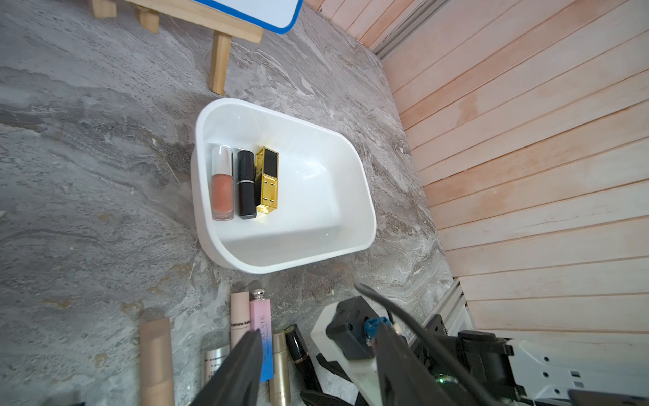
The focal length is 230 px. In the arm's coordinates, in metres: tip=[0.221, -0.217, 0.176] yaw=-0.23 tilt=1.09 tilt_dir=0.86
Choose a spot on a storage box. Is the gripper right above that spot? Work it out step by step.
Storage box: at (363, 197)
Where the gripper would land: (200, 327)
Error right in the image ~ 0.184 m
Error up in the image ~ 0.164 m
Image right, in the arm's axes = (cos(yaw), sin(yaw)) = (cos(-0.23), sin(-0.23)) = (0.974, -0.228)
Image up, in the arm's axes = (-sin(yaw), cos(yaw)) = (0.228, 0.974)
Move = error right * image right + error up * image up = 0.184 * (0.974, -0.228) + 0.164 * (0.228, 0.974) = (0.217, 0.118) m
Goal = tip + move = (0.221, -0.217) + (0.217, 0.118) = (0.438, -0.099) m
Length of the move = sqrt(0.217**2 + 0.118**2) = 0.247 m
Lined up (within 0.02 m)? 0.247 >= 0.02, so no
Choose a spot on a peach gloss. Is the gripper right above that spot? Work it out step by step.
Peach gloss: at (221, 182)
Where the gripper would land: (200, 327)
Error right in the image ~ -0.012 m (measured parallel to the ground, though from here the point appears right of the landing spot)
Error up in the image ~ 0.128 m
Image right, in the arm's axes = (cos(yaw), sin(yaw)) = (cos(-0.23), sin(-0.23)) = (0.974, -0.228)
Image up, in the arm's axes = (-sin(yaw), cos(yaw)) = (0.228, 0.974)
Move = error right * image right + error up * image up = -0.012 * (0.974, -0.228) + 0.128 * (0.228, 0.974) = (0.017, 0.127) m
Goal = tip + move = (0.221, -0.217) + (0.017, 0.127) = (0.238, -0.090) m
Length of the move = sqrt(0.017**2 + 0.127**2) = 0.128 m
Lined up (within 0.02 m)? 0.128 >= 0.02, so no
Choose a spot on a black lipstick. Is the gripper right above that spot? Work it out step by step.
Black lipstick: at (245, 182)
Where the gripper would land: (200, 327)
Error right in the image ~ 0.013 m
Error up in the image ~ 0.138 m
Image right, in the arm's axes = (cos(yaw), sin(yaw)) = (cos(-0.23), sin(-0.23)) = (0.974, -0.228)
Image up, in the arm's axes = (-sin(yaw), cos(yaw)) = (0.228, 0.974)
Move = error right * image right + error up * image up = 0.013 * (0.974, -0.228) + 0.138 * (0.228, 0.974) = (0.044, 0.131) m
Goal = tip + move = (0.221, -0.217) + (0.044, 0.131) = (0.265, -0.086) m
Length of the move = sqrt(0.044**2 + 0.131**2) = 0.138 m
Lined up (within 0.02 m)? 0.138 >= 0.02, so no
